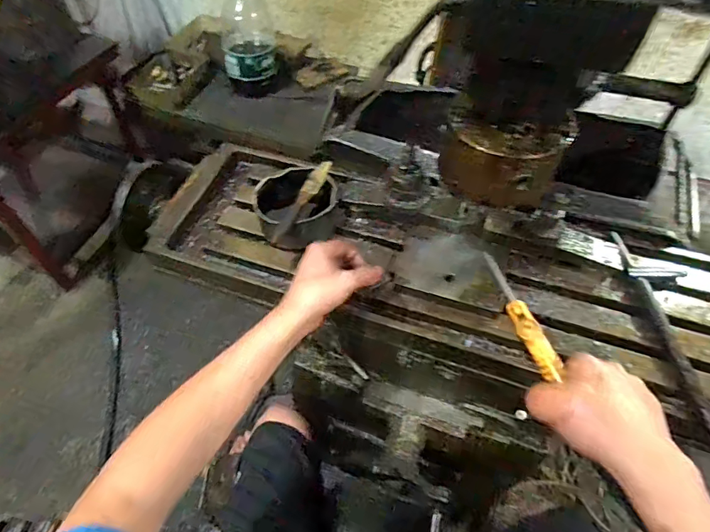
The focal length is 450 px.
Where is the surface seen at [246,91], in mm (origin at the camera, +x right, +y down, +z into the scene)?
(-376, -604, 1497)

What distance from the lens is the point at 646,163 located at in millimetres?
733

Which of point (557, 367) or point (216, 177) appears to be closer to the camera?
point (557, 367)

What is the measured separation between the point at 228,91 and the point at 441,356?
131.3 cm

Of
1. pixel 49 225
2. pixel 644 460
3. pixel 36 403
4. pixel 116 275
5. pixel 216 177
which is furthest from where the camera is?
pixel 49 225

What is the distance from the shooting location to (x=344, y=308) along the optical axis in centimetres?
56.7

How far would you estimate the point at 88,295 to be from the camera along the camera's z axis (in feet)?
5.276

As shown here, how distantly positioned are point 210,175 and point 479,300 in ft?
1.435

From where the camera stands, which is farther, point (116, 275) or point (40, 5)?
point (116, 275)

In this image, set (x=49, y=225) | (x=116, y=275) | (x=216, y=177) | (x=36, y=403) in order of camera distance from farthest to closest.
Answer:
(x=49, y=225) > (x=116, y=275) > (x=36, y=403) > (x=216, y=177)

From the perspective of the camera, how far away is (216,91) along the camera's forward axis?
59.79 inches

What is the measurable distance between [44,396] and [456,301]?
4.836 feet

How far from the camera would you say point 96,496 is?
32.5 cm

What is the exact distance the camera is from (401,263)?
0.598 metres

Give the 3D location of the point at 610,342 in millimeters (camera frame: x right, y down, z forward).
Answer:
(297, 87, 563)

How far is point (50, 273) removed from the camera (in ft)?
5.252

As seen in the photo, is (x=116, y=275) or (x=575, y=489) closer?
(x=575, y=489)

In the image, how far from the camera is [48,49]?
4.264ft

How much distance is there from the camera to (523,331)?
0.429 metres

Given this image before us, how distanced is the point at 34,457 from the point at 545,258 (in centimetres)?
140.4

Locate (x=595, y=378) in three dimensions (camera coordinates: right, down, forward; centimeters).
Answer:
(18.8, 8.8, 38.1)

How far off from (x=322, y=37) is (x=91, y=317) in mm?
1376

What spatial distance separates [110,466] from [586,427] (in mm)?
360
